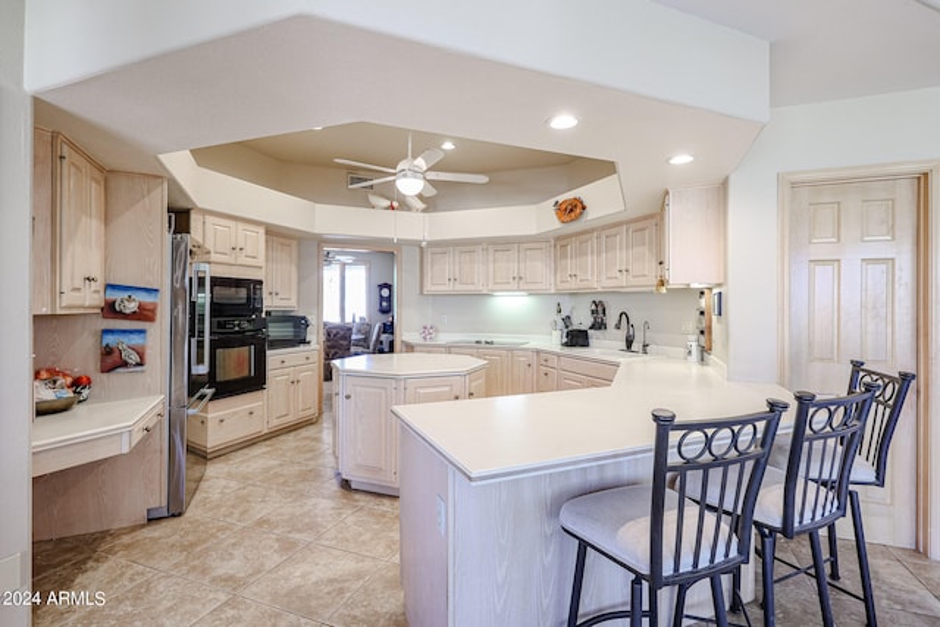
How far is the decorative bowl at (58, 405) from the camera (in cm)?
224.0
